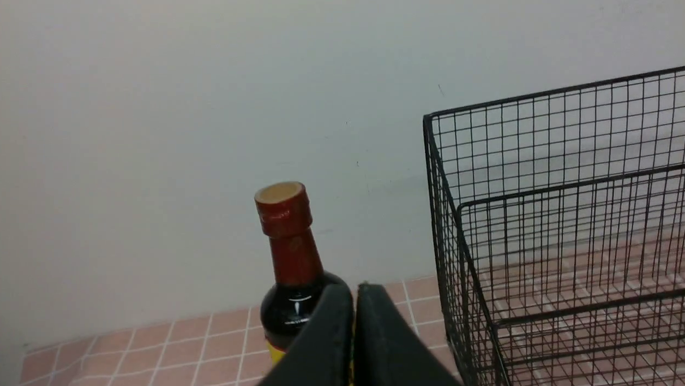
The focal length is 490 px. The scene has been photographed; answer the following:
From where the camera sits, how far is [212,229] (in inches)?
22.40

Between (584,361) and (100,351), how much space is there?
0.519m

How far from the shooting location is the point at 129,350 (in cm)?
57.1

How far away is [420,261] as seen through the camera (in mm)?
607

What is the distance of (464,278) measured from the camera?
1.166ft

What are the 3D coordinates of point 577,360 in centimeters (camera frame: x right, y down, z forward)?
(21.5, 15.3, 45.1)

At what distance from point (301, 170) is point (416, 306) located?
20.2 centimetres

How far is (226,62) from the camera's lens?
19.38 inches

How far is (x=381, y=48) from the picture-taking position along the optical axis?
49.7cm

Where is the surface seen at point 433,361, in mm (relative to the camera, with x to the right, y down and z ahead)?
(15, 28, 81)

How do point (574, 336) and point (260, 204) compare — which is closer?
point (260, 204)

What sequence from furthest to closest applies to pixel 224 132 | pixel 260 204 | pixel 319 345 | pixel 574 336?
pixel 224 132
pixel 574 336
pixel 260 204
pixel 319 345

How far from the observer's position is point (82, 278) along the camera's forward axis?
0.583 m

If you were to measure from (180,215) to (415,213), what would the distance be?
10.63 inches

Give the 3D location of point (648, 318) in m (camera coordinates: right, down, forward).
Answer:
(0.298, 0.122, 0.480)

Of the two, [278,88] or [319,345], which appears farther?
[278,88]

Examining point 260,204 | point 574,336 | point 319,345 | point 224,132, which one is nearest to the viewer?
point 319,345

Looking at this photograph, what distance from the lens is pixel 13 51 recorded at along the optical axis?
474mm

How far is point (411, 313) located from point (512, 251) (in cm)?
13.5

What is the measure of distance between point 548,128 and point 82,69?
48.7 centimetres

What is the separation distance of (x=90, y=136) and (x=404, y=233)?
0.360 metres

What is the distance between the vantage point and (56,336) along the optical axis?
0.614 meters
